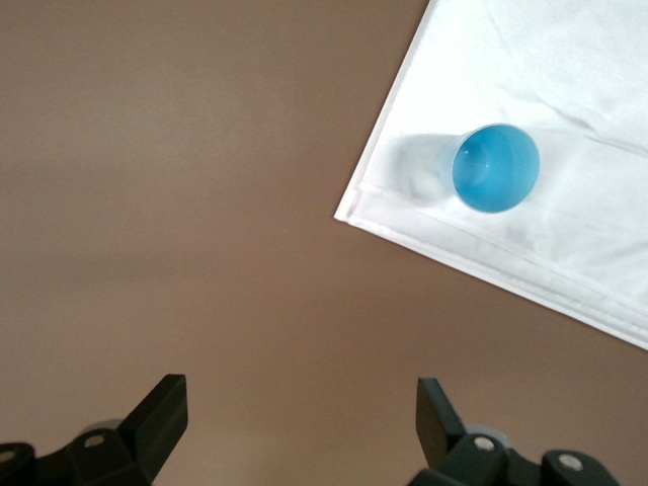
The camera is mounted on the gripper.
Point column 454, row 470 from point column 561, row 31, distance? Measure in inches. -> 17.1 in
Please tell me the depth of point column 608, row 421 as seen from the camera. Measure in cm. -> 49.5 cm
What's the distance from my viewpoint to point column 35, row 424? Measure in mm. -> 506 mm
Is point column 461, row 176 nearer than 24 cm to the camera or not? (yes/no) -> no
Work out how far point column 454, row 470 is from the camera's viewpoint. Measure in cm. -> 9.2 cm
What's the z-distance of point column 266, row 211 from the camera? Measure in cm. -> 43.0 cm
